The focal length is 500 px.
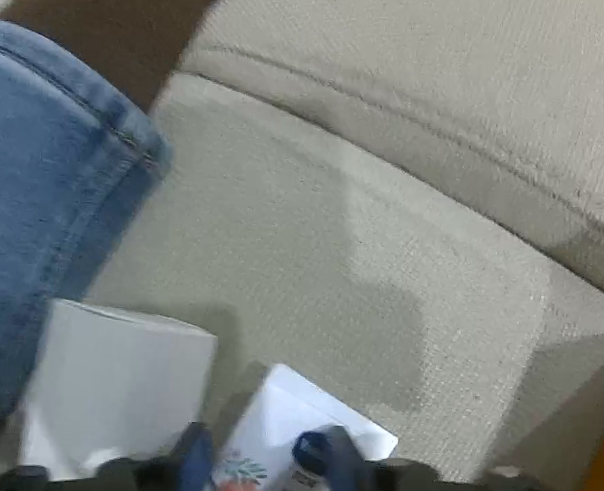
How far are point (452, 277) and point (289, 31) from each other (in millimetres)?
117

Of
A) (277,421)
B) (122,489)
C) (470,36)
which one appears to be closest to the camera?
(122,489)

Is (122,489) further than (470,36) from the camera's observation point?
No

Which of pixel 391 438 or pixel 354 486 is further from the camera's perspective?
pixel 391 438

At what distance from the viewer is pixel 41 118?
150 millimetres

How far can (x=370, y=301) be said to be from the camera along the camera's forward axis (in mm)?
172

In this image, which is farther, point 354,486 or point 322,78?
point 322,78

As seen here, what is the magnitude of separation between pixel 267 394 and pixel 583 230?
0.419ft

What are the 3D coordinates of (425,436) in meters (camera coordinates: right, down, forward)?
(0.043, 0.063, 0.160)

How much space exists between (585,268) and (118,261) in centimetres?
17.6

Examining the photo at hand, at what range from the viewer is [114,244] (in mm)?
192

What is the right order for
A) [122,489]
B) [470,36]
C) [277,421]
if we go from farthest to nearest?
1. [470,36]
2. [277,421]
3. [122,489]

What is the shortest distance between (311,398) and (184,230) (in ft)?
0.26

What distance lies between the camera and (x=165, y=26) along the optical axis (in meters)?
0.20

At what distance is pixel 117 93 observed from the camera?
0.17 m

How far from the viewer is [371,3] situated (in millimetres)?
195

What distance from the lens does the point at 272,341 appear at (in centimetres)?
17.5

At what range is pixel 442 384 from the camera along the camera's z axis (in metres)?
0.16

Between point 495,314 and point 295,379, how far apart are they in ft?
0.24

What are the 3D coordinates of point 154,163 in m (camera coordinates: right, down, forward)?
(-0.055, -0.032, 0.189)

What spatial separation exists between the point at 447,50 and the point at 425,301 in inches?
3.88

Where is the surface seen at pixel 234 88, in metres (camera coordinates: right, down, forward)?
(-0.026, -0.064, 0.200)

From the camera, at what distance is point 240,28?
0.668 feet
